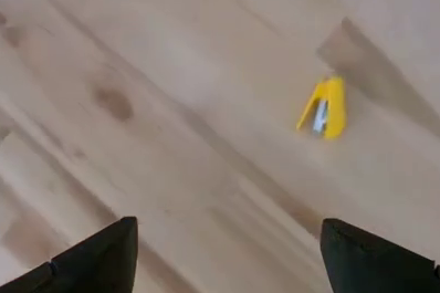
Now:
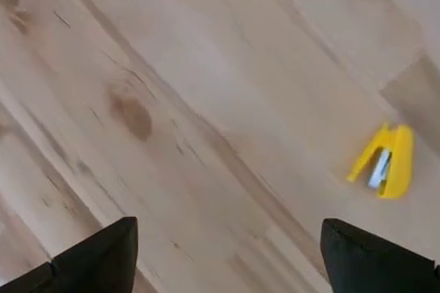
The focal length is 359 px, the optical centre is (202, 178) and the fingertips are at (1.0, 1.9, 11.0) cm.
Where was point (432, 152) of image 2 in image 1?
[364, 97]
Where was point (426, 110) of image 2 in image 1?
[354, 63]
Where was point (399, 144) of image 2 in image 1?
[332, 92]
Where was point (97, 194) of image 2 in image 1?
[93, 175]
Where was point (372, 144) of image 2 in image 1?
[312, 97]
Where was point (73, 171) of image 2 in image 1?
[70, 159]
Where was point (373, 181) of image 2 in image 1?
[316, 127]
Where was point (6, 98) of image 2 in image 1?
[5, 103]
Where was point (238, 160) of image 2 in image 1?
[206, 127]
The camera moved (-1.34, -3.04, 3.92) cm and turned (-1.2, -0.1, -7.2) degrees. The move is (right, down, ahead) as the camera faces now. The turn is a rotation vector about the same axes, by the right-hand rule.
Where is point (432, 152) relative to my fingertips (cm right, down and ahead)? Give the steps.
Same point in image 1: (364, 97)
Lens distortion: small
Corrected for the turn = (364, 97) rotated by (1.2, 0.1, 7.2) degrees = (375, 110)
Parallax in x = 375 - 432 = -57 px
Pixels from centre = 375 - 202 = 173 px
Depth = (focal length × move right - pixels from centre × move ahead) / parallax = (359 × (-1.34) - 173 × 3.92) / (-57) = (-481.06 - 678.16) / (-57) = -1159.22 / (-57) = 20.3 cm
Right of the camera = (x - centre x) × depth / focal length = (432 - 202) × 20.3 / 359 = 13.0 cm
Down from the camera = (y - centre y) × depth / focal length = (152 - 178) × 20.3 / 359 = -1.5 cm
Offset = (right, down, depth) - fingertips = (13.0, -1.5, 20.3) - (1.0, 1.9, 11.0) = (12.0, -3.4, 9.3) cm
Between the fingers? no
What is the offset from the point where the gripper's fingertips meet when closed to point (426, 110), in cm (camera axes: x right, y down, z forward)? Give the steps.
Same point in image 1: (354, 63)
Lens distortion: small
Corrected for the turn = (354, 63) rotated by (1.2, 0.1, 7.2) degrees = (370, 75)
Parallax in x = 370 - 426 = -56 px
Pixels from centre = 370 - 202 = 168 px
Depth = (focal length × move right - pixels from centre × move ahead) / parallax = (359 × (-1.34) - 168 × 3.92) / (-56) = (-481.06 - 658.56) / (-56) = -1139.62 / (-56) = 20.4 cm
Right of the camera ≈ 12.9 cm
Down from the camera ≈ -4.0 cm
Offset = (right, down, depth) - fingertips = (12.9, -4.0, 20.4) - (1.0, 1.9, 11.0) = (11.9, -5.9, 9.4) cm
Between the fingers? no
